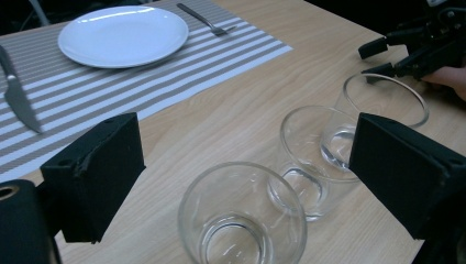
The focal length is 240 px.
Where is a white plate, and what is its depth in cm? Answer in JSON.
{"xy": [124, 36], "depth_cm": 40.2}
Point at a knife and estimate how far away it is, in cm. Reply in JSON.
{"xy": [15, 92], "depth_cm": 30.5}
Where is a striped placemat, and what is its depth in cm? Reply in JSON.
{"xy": [166, 77], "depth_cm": 34.9}
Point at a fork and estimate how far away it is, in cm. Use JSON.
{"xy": [206, 20], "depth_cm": 46.9}
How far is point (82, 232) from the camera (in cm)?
6.5
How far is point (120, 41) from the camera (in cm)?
39.3
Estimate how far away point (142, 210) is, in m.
0.22
